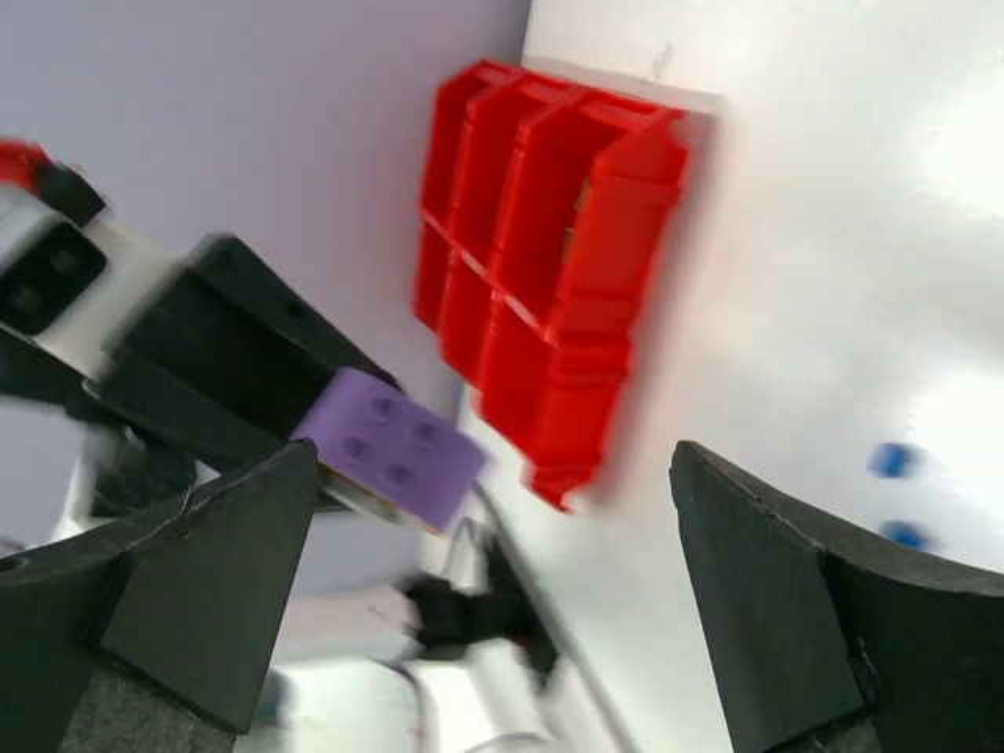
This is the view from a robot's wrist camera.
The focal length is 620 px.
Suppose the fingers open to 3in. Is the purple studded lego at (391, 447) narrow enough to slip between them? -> yes
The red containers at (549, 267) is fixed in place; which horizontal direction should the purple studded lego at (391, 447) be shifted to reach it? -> right
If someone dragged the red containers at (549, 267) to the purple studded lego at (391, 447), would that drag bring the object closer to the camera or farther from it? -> closer
